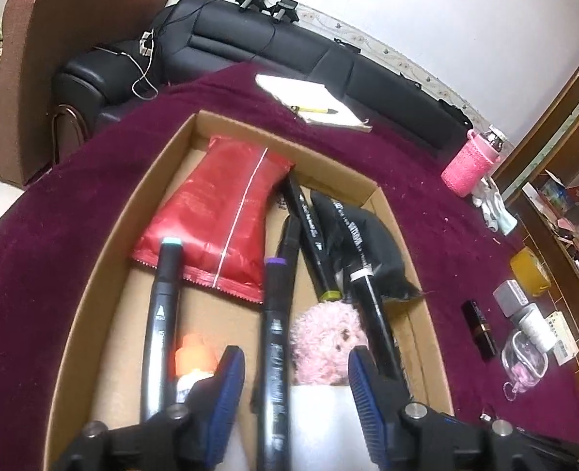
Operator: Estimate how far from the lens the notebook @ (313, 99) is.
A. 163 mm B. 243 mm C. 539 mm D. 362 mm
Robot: C.
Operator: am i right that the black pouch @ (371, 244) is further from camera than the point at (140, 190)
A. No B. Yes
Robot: B.
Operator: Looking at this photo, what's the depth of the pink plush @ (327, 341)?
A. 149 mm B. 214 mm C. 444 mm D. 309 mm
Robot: A.
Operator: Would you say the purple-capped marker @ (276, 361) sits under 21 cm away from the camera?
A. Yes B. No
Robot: A.
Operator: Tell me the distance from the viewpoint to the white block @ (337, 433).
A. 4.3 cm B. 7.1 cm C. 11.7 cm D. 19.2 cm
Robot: C.
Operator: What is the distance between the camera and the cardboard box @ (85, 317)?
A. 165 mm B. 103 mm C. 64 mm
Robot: B.
